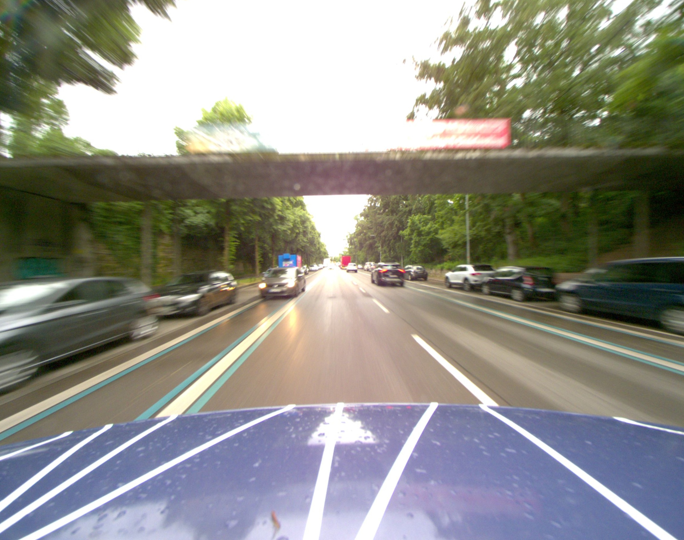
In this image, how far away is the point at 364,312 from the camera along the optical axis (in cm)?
917

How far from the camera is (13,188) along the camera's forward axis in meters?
10.0

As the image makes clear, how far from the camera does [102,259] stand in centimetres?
1522

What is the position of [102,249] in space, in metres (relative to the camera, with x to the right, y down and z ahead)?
(-13.27, -1.15, 15.34)

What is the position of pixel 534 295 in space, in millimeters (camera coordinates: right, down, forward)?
(7445, 988, 10748)

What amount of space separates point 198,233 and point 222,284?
14.6m

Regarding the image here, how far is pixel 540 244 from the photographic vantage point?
73.5 feet

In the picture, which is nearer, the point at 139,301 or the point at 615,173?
the point at 139,301

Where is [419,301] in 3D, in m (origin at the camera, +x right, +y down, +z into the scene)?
(3.43, 1.37, 12.28)

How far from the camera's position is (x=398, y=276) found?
17351mm

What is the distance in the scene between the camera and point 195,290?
30.3 feet

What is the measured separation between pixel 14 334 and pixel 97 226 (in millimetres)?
14305

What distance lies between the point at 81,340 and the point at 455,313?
30.3ft

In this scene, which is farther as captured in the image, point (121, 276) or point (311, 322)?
point (121, 276)

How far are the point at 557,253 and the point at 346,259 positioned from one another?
61637 millimetres

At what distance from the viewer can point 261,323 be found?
791 centimetres

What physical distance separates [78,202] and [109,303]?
33.7 ft

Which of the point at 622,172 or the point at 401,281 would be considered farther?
the point at 401,281

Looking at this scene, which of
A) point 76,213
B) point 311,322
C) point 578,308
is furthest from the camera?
point 76,213

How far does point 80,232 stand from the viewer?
13.6 metres

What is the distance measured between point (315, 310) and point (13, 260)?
11.7 m

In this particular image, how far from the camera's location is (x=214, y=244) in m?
33.8

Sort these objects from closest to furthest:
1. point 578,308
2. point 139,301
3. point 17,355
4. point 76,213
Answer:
point 17,355 < point 139,301 < point 578,308 < point 76,213
